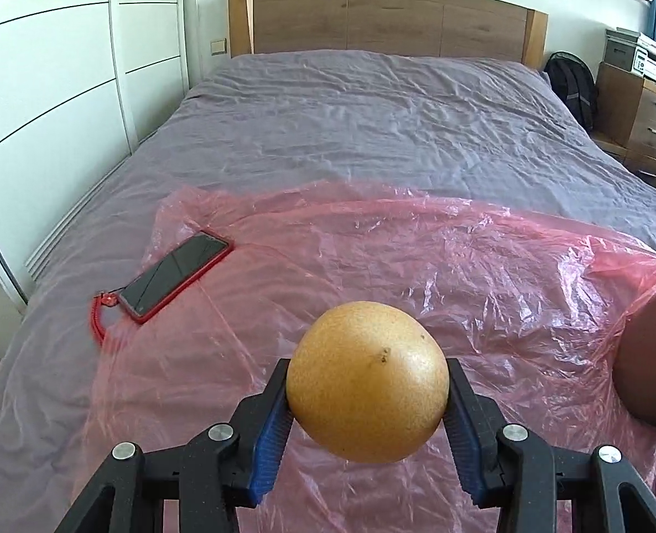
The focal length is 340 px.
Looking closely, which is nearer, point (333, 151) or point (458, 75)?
point (333, 151)

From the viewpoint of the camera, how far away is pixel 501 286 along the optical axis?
332 millimetres

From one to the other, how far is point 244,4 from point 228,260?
1.469 metres

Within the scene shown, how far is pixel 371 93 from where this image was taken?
0.979 meters

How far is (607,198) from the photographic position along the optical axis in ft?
1.705

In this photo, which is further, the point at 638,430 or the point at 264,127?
the point at 264,127

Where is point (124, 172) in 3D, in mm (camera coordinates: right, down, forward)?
(-448, -205, 626)

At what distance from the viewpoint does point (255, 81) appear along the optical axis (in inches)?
41.99

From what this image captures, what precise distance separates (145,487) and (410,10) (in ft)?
5.660

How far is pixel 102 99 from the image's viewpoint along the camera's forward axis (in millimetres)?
824

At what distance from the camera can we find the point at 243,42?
132.5cm

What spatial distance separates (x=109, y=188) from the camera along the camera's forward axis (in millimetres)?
589

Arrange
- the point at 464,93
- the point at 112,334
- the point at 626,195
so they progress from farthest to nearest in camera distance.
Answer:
the point at 464,93, the point at 626,195, the point at 112,334

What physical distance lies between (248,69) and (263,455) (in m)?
1.356

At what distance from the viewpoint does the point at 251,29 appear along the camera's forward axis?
1286 mm

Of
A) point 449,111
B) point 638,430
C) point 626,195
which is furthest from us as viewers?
point 449,111

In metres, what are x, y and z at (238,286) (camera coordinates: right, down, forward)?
(-0.097, 0.021, 0.358)

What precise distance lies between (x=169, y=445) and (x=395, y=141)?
65.3 cm

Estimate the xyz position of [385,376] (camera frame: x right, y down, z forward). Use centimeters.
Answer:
(1.4, 2.8, 8.1)

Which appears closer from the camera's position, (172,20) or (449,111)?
(449,111)

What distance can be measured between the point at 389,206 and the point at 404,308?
0.514 feet

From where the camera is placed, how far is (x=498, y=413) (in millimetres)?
76

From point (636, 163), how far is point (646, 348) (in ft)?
5.844
